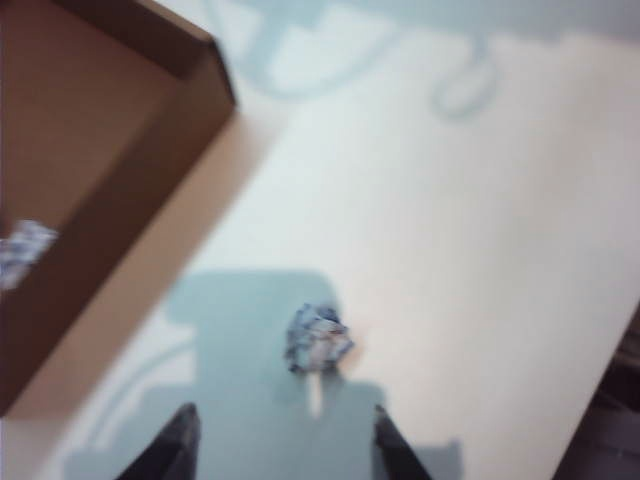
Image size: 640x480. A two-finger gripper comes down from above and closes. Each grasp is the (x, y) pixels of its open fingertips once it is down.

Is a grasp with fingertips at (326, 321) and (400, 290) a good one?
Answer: No

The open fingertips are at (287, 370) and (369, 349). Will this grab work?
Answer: Yes

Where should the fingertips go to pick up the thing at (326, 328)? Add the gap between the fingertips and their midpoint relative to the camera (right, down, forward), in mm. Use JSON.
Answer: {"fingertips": [[295, 387], [337, 290]], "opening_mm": 52, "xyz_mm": [-6, 49, 230]}

